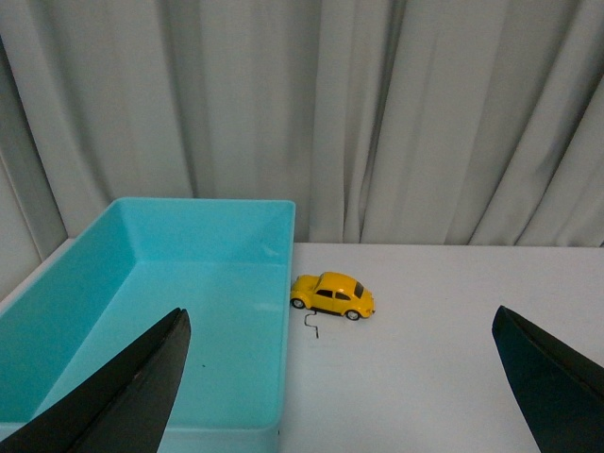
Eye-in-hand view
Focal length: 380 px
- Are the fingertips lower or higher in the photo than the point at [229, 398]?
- Higher.
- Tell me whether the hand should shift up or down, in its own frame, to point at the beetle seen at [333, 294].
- Down.
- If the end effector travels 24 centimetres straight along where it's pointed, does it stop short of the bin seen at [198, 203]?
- Yep.
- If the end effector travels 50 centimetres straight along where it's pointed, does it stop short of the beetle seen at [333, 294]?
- Nope.
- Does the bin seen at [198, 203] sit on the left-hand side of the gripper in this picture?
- Yep.
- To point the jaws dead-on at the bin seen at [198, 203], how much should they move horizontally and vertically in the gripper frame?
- Left: 14.7 centimetres, down: 15.1 centimetres.
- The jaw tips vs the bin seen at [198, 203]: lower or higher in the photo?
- Lower.
